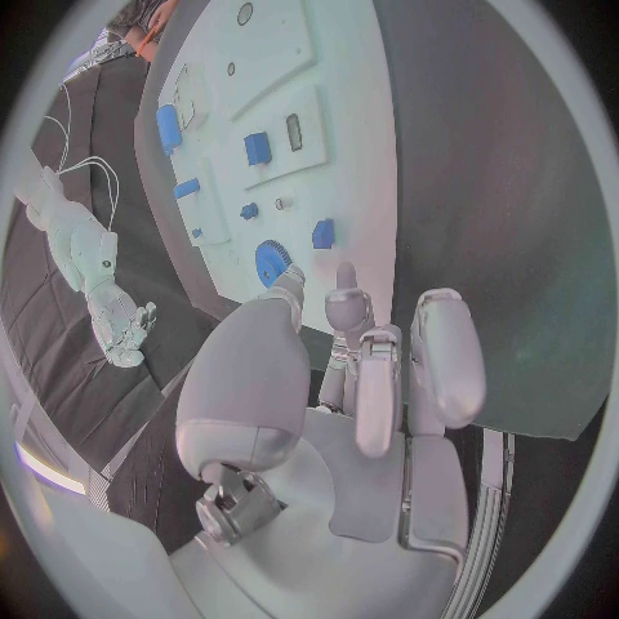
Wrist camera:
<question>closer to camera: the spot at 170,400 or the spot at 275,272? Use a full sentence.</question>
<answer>In the comparison between the spot at 170,400 and the spot at 275,272, the closer to the camera is the spot at 275,272.</answer>
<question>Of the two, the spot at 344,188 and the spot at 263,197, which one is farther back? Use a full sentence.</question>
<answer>Comparing the spot at 344,188 with the spot at 263,197, the object at greater depth is the spot at 263,197.</answer>
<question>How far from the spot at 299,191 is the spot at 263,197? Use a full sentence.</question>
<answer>distance from the spot at 263,197 to the spot at 299,191 is roughly 5.2 centimetres</answer>
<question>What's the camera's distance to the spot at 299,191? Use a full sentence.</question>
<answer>The camera's distance to the spot at 299,191 comes out to 15.2 centimetres.</answer>
